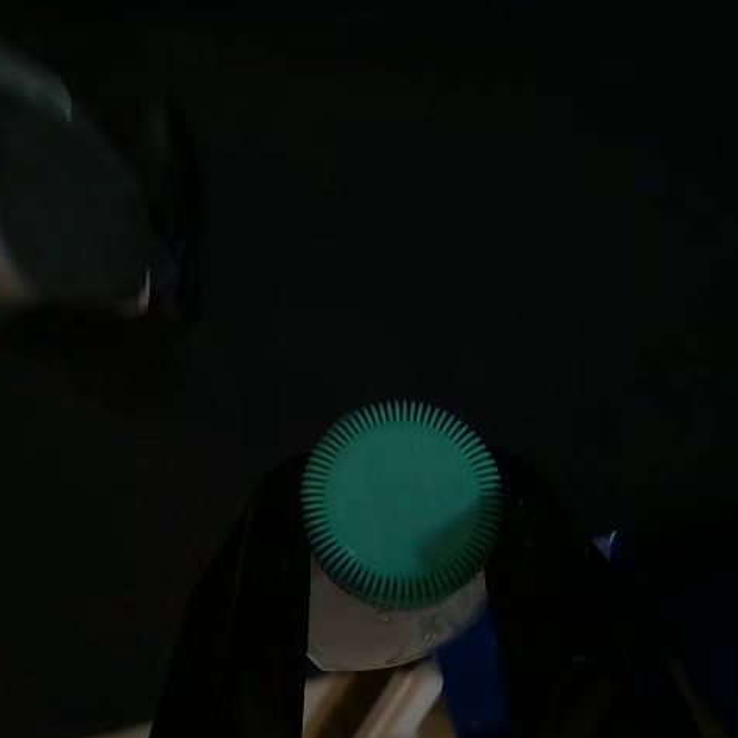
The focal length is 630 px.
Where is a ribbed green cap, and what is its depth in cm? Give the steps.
Position in the image: (403, 484)
Opposite edges: (378, 404), (428, 604)
Size in pixels = sqrt((428 - 378)**2 + (604 - 404)**2) = 206 px
Real size ~ 2.8 cm
Depth = focal length * real size / size in pixels = 630 * 2.8 / 206 = 8.6 cm
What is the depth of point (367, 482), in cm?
8.6
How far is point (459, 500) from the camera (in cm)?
8.5
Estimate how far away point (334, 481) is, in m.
0.09
